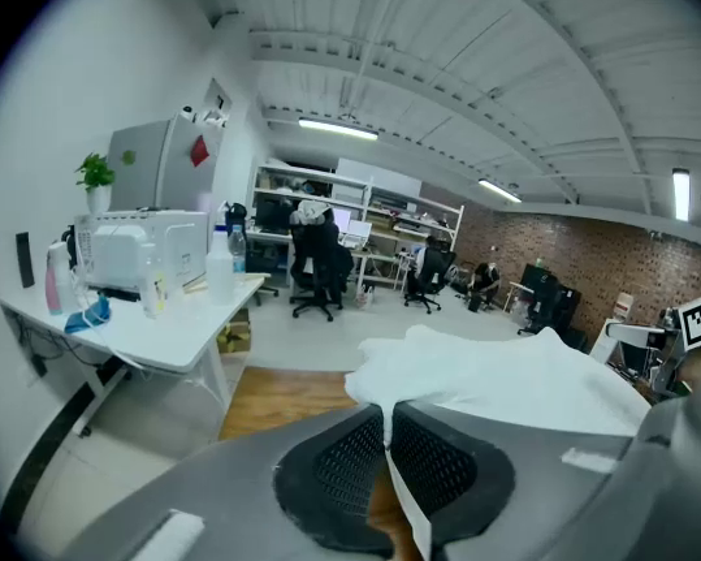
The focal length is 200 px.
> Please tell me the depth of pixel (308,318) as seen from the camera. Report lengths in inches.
Close to 84.7 inches.
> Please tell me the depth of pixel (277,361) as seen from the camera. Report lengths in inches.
Close to 56.2 inches.
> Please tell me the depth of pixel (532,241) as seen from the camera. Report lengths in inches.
Close to 127.4 inches.
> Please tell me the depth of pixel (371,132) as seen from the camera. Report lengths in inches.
Close to 99.5 inches.
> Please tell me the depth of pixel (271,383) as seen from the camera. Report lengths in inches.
Close to 13.4 inches.
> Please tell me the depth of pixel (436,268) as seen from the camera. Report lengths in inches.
Close to 108.0 inches.
